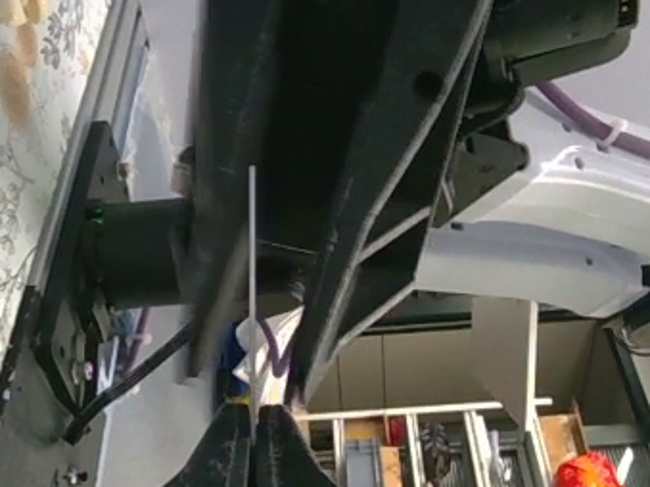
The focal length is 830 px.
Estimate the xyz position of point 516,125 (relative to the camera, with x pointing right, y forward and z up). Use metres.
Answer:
(0.085, 0.381, 0.052)

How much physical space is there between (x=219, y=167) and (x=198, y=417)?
634 millimetres

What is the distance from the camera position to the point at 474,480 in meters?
4.277

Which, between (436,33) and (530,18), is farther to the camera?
(530,18)

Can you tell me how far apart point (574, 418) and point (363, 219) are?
480.9 centimetres

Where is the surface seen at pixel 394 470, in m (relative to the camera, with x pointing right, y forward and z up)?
(0.362, 4.370, -1.217)

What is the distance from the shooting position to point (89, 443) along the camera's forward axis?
0.451m

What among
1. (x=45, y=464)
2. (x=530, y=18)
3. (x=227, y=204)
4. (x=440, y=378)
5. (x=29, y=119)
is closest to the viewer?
(x=227, y=204)

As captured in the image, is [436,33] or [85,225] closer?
[436,33]

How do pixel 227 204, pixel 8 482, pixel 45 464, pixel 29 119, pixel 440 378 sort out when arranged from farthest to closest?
pixel 440 378
pixel 29 119
pixel 45 464
pixel 8 482
pixel 227 204

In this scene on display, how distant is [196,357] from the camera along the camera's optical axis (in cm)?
18.5

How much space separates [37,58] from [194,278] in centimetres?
30.5

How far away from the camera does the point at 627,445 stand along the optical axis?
175.21 inches

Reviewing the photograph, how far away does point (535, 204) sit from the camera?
407 mm

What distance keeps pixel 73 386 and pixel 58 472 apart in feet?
0.146

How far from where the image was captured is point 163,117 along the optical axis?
0.765 metres

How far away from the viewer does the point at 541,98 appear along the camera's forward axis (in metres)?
0.401

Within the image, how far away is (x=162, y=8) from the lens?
2.381 feet

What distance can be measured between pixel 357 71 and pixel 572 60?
129 mm

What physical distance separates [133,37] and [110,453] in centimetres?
34.8

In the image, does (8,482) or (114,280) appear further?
(114,280)

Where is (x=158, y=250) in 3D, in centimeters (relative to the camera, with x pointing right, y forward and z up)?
(-9.4, 45.6, -0.4)

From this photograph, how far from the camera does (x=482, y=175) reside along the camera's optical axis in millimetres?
369
